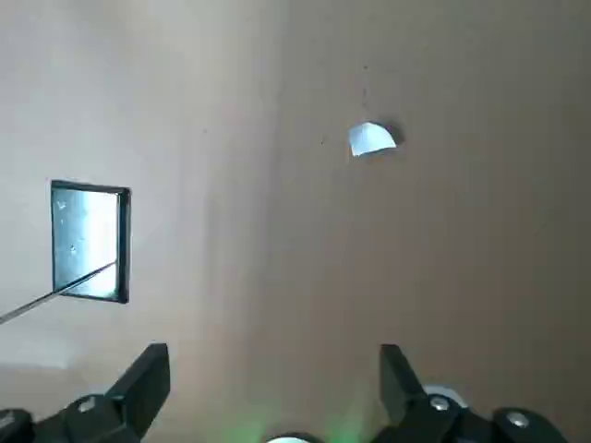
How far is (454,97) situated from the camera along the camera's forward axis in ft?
1.84

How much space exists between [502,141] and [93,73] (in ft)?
2.19

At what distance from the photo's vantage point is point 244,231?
61.2 centimetres

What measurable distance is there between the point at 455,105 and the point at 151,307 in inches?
24.44

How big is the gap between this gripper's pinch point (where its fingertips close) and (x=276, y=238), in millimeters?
458

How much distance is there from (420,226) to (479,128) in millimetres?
180

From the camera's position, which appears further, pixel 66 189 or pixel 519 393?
pixel 519 393

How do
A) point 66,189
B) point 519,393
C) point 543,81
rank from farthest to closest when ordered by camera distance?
point 519,393 > point 66,189 > point 543,81

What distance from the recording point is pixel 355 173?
588 millimetres

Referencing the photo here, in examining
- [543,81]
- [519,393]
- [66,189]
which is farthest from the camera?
[519,393]

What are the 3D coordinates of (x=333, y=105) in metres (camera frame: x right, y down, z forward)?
(0.059, -0.188, 0.570)

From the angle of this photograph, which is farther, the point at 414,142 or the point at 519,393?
the point at 519,393

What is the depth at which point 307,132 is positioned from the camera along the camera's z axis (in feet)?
1.90

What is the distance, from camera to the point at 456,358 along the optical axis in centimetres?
63.9

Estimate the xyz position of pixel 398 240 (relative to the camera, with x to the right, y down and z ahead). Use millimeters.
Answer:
(172, 29, 605)

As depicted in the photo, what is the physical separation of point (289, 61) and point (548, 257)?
53.9cm

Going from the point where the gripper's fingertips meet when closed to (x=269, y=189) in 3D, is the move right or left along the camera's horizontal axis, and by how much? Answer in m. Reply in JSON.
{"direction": "left", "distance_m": 0.037}

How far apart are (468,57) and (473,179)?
0.620ft

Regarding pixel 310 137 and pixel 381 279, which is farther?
pixel 381 279

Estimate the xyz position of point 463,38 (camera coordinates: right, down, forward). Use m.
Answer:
(0.255, -0.284, 0.544)

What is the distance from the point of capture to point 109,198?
59.7cm

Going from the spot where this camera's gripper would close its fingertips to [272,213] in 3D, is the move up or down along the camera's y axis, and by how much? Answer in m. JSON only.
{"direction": "up", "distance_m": 0.070}

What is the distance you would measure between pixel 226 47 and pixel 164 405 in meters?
0.65

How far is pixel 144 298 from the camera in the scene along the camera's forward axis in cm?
64.2

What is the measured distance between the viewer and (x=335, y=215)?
0.60 m

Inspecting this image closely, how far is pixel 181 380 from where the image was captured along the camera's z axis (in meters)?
0.67

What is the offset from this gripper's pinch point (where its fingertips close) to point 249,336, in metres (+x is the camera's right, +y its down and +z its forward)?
(-0.076, 0.151, 0.491)
